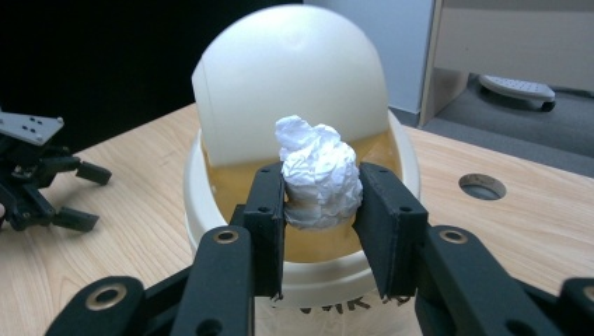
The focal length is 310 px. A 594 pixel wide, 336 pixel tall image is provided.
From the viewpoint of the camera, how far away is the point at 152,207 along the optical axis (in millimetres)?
388

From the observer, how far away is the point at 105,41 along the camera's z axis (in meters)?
0.89

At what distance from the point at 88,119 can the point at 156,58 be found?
28.9 centimetres

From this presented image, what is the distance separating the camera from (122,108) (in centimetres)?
99.2

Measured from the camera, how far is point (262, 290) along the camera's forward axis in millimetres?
78

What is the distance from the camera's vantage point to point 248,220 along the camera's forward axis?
0.07 metres

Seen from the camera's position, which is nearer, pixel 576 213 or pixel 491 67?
pixel 576 213

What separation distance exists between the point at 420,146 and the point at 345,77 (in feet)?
1.12

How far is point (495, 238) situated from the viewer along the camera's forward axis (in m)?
0.30

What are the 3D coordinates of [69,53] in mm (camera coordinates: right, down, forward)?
(-632, -317, 840)

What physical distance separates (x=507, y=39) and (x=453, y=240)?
1.43 meters

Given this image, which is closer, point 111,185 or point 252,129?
point 252,129

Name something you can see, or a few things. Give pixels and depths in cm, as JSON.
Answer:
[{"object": "lid", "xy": [292, 77], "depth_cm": 12.8}, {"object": "paper ball", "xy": [318, 171], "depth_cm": 8.5}]

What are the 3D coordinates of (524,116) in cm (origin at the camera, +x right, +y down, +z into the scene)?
(117.0, -26.1, 154.8)

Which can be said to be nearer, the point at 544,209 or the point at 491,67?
the point at 544,209

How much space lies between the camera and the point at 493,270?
0.189 feet

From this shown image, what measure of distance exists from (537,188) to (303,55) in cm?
35.7

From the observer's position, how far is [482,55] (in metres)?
1.24
